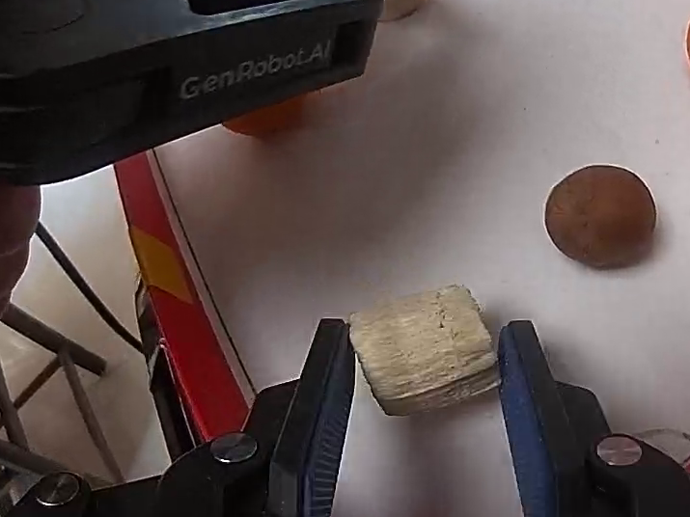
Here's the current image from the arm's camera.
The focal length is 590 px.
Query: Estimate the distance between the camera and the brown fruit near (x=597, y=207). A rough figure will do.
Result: Relative to the camera, the brown fruit near (x=597, y=207) sits at a depth of 13 centimeters.
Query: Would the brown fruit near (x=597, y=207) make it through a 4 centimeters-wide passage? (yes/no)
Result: yes
